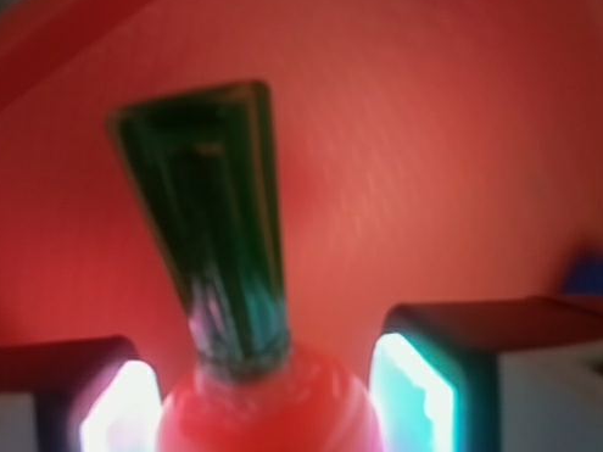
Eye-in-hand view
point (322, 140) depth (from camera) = 15 centimeters
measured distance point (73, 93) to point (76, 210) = 4 centimeters
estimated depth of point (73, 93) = 13 centimeters
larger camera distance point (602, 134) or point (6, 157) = point (602, 134)
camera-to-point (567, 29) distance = 15 centimeters
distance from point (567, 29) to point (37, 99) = 19 centimeters
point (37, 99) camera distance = 13 centimeters
